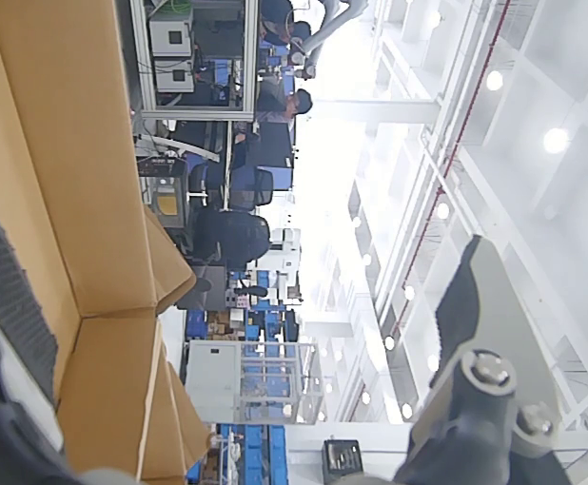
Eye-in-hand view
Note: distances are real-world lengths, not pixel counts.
Question: The point at (234, 181) is how far from the point at (220, 294)? Roughly is fine. Write numbers in words.
Answer: one hundred fifty-three centimetres

Question: Give the depth of the point at (234, 181) relative to the camera. Roughly is fine. Write numbers in words.
Answer: three hundred seventy-three centimetres

Question: Determine whether the point at (457, 223) or the point at (26, 122) is closer to the camera.
Answer: the point at (26, 122)

